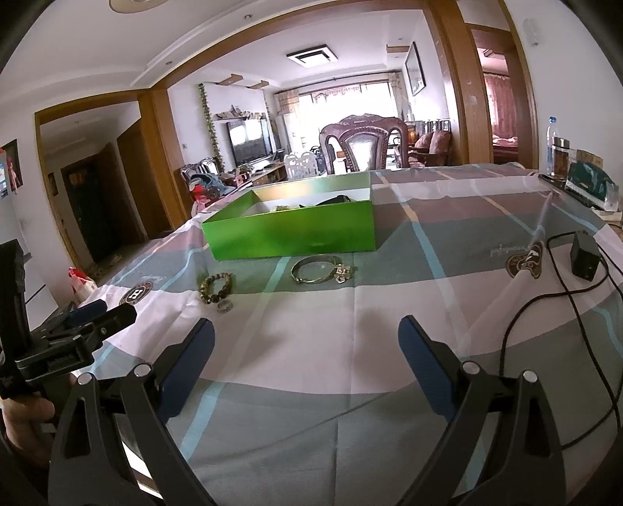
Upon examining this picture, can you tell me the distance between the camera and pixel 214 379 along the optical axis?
183 mm

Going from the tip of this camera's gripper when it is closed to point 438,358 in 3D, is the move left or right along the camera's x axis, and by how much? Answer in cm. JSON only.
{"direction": "right", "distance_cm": 4.6}

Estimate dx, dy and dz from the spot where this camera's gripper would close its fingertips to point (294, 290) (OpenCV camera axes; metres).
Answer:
(-0.017, 0.007, 0.156)

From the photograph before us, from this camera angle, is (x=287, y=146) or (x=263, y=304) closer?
(x=263, y=304)

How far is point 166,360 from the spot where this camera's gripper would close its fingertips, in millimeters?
79

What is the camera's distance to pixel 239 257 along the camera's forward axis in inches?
15.12

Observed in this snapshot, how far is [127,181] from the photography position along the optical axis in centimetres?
318.9

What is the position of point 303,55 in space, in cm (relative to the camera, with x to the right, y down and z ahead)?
(-7.8, -352.9, 320.6)

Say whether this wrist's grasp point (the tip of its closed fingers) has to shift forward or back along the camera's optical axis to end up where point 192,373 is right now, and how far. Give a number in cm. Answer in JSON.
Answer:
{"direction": "back", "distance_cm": 4.9}

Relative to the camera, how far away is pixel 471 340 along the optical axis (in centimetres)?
16.0

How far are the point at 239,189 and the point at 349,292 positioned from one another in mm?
3599

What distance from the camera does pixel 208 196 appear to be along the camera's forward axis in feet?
9.941

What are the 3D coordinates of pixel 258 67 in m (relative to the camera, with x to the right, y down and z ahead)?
(-0.927, -3.462, 3.394)

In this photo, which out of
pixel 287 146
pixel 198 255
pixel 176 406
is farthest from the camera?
pixel 287 146

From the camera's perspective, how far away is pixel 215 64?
8.726 feet

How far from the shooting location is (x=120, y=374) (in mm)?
190

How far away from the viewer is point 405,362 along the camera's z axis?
6.50 inches

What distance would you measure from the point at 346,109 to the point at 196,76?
11.799ft

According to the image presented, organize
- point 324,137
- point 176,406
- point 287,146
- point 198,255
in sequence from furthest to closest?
point 287,146, point 324,137, point 198,255, point 176,406

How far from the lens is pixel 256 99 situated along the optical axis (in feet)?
15.524

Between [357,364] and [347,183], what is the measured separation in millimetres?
386

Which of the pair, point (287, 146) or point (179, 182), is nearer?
point (179, 182)

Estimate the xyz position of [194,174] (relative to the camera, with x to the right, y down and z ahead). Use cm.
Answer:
(-167.4, -116.7, 311.6)

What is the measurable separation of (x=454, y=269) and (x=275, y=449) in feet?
0.862

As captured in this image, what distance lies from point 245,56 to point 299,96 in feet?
8.523

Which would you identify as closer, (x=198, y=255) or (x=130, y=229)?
(x=198, y=255)

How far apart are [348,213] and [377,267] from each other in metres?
0.078
